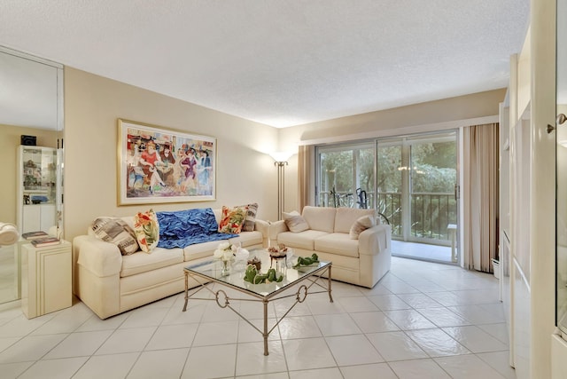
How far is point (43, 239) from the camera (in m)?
2.40
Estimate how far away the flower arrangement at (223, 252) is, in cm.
227.5
